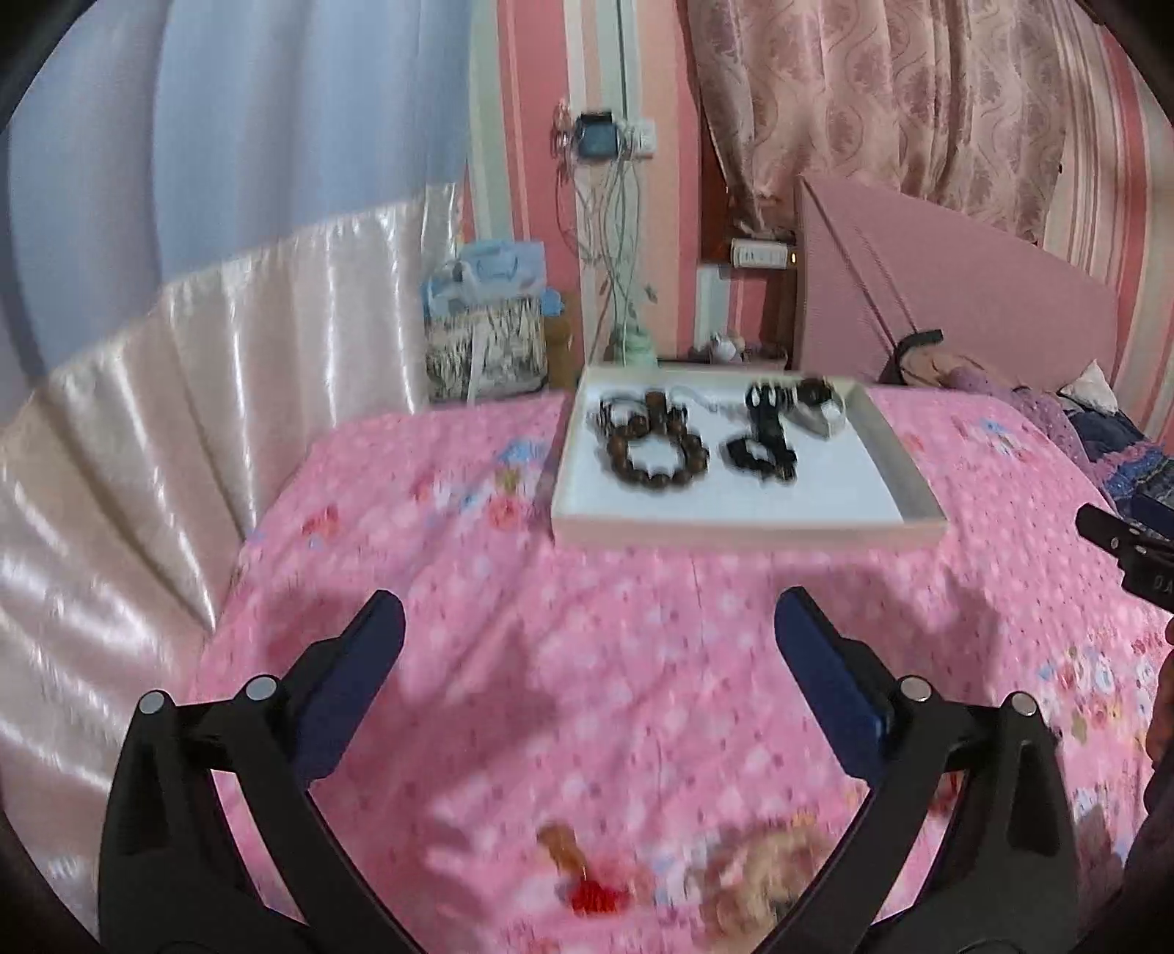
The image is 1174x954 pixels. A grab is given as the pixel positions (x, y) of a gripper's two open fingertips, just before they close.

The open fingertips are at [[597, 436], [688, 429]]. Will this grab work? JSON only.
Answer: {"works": true}

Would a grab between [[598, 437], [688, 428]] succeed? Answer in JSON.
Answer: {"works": true}

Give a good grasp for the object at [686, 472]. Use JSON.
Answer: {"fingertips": [[664, 454], [707, 436]]}

